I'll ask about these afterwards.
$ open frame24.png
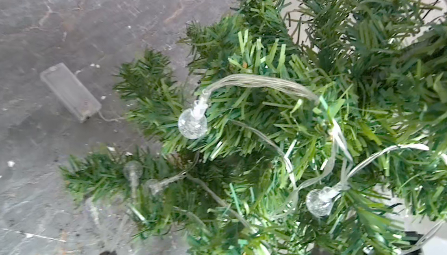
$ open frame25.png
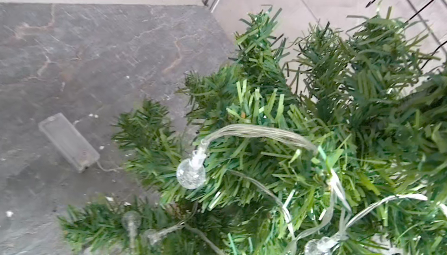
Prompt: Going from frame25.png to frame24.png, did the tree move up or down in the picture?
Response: up

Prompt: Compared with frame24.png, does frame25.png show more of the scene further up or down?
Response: up

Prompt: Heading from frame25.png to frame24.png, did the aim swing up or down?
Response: down

